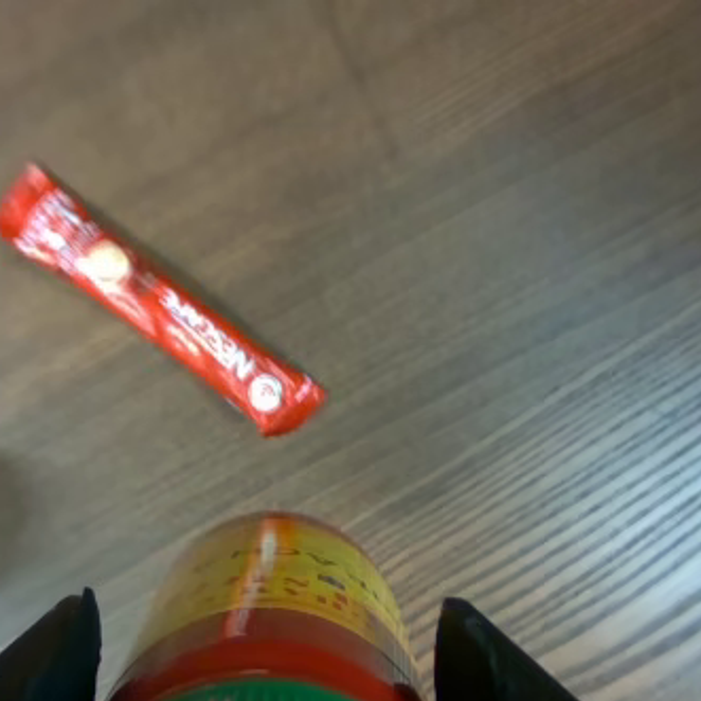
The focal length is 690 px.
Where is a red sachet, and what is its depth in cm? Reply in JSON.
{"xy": [41, 219], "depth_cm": 27.6}
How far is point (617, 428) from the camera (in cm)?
32.2
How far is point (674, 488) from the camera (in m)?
0.327
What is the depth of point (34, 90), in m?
0.285
